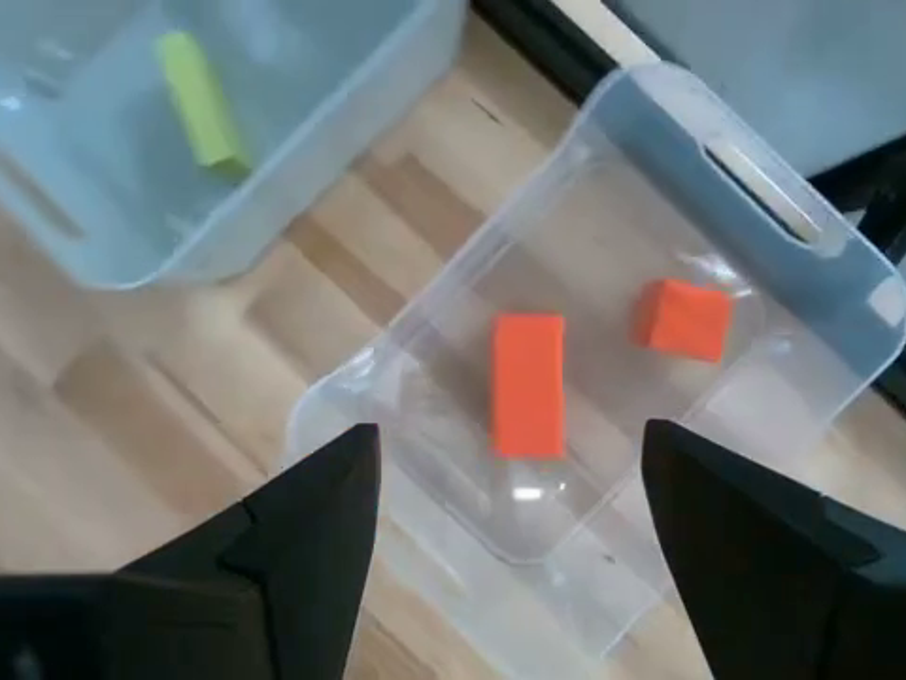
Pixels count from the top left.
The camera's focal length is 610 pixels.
Suppose a half-photo thumbnail must include the lime green bar near (199, 101). Which half, left or right, should it show?
(a) left
(b) right
a

If a divider is placed between the red-orange cube near (682, 310) and the lime green bar near (199, 101), on which side of it in the image does the red-orange cube near (682, 310) end up, right or left?
(a) left
(b) right
b

Going from the top of the image toward the bottom, which do you get to later: the red-orange cube near (682, 310) or the lime green bar near (199, 101)?
(a) the red-orange cube
(b) the lime green bar
a

With the camera turning rightward, would whatever is at the centre of the current view leave the shot later or earlier than the red-orange cube near (682, 310)?
(a) later
(b) earlier
b

